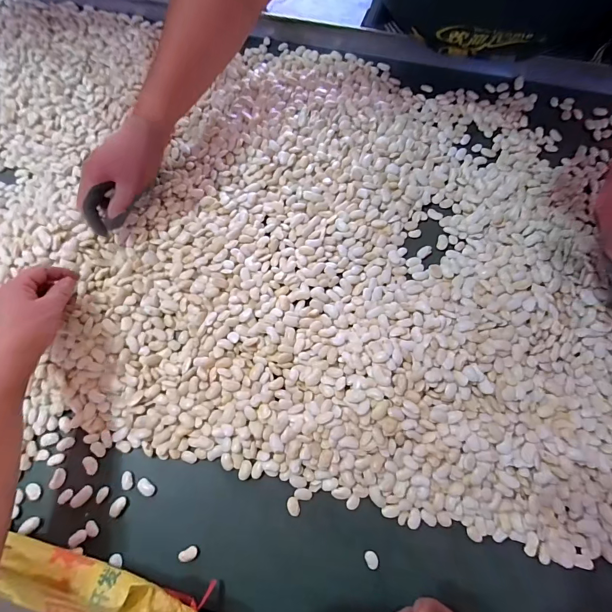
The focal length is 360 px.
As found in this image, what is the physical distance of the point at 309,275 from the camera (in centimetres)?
47.8

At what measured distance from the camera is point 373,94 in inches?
22.68

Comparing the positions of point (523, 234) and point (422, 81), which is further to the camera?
point (422, 81)

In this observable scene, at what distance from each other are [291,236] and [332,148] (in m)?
0.154

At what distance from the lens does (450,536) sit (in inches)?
14.59

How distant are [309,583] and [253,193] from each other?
46.9 cm

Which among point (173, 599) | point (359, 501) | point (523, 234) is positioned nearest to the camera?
point (173, 599)

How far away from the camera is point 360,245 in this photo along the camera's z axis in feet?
1.604

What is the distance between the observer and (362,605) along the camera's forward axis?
1.143 ft

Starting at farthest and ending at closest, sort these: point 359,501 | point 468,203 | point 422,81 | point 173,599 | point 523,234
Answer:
1. point 422,81
2. point 468,203
3. point 523,234
4. point 359,501
5. point 173,599

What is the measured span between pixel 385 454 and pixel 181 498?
223mm

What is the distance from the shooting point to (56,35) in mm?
635

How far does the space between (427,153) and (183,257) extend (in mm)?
381

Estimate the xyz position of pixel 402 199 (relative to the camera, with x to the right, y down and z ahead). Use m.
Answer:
(0.133, -0.147, 0.501)

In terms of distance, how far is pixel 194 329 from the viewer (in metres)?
0.457

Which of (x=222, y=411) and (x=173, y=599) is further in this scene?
(x=222, y=411)

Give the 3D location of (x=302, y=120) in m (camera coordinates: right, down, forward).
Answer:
(-0.006, -0.280, 0.550)

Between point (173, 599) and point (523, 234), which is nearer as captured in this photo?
point (173, 599)

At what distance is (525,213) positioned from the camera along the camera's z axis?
467mm

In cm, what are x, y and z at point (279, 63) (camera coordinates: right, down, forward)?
(-4.5, -40.4, 60.5)

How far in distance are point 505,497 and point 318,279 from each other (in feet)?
1.032

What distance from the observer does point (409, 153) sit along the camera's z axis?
531 mm

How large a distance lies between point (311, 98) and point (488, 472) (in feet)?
1.831
